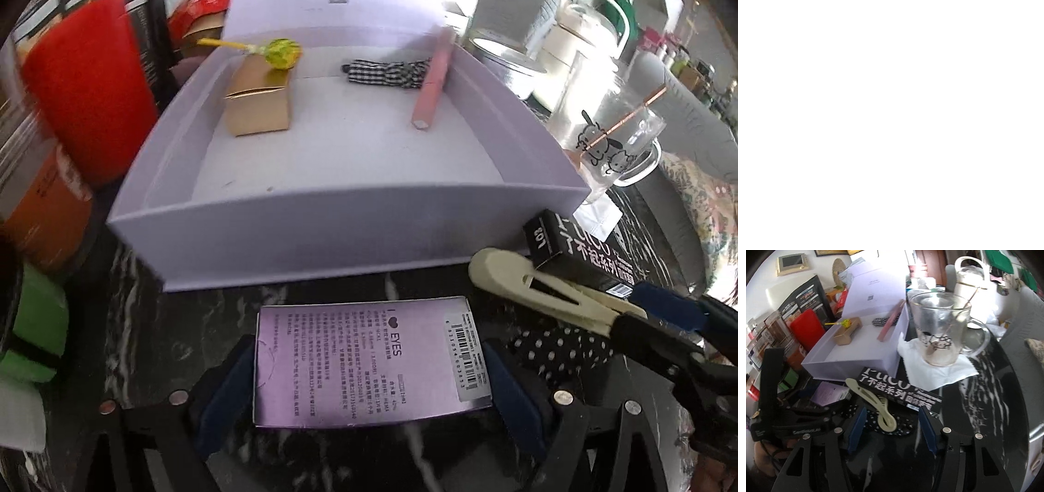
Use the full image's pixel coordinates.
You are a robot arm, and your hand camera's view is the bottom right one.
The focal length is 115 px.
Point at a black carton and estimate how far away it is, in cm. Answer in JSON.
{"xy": [900, 391], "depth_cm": 14.0}
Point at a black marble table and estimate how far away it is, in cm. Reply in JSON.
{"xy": [978, 417], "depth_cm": 11.9}
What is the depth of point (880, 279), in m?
0.286
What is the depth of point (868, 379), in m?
0.149
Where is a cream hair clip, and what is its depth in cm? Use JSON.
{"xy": [872, 397], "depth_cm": 15.6}
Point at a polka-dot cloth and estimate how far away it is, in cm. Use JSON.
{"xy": [904, 427], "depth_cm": 13.4}
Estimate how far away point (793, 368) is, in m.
0.265
